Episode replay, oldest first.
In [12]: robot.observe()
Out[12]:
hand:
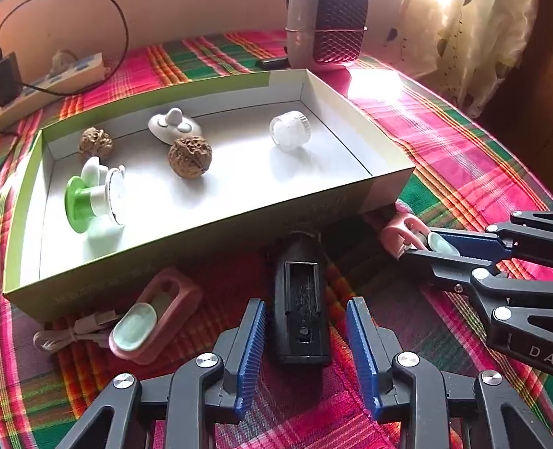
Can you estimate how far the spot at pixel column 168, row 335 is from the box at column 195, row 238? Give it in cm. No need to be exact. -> 4
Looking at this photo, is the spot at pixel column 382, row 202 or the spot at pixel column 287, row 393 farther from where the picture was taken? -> spot at pixel column 382, row 202
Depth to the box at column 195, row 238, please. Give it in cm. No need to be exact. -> 12
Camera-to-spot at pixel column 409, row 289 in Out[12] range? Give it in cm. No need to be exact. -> 15
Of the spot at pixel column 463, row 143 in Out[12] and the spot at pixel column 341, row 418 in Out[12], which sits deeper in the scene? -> spot at pixel column 463, row 143 in Out[12]
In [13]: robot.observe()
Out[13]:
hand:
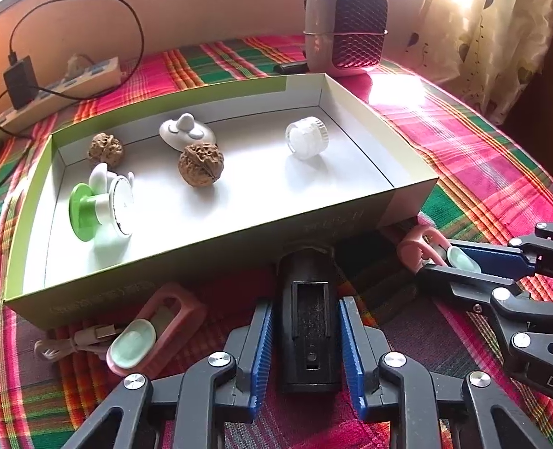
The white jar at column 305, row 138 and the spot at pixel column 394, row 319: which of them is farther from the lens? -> white jar at column 305, row 138
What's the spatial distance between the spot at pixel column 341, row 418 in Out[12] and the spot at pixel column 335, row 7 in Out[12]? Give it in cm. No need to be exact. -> 37
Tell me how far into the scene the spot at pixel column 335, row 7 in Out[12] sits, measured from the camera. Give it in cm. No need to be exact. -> 25
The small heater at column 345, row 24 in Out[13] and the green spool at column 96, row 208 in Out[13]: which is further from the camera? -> small heater
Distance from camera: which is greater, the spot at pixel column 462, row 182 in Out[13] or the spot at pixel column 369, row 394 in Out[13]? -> spot at pixel column 462, row 182 in Out[13]
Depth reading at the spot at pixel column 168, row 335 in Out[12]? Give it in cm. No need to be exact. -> 11
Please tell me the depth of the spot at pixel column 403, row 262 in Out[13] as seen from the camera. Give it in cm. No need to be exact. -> 15
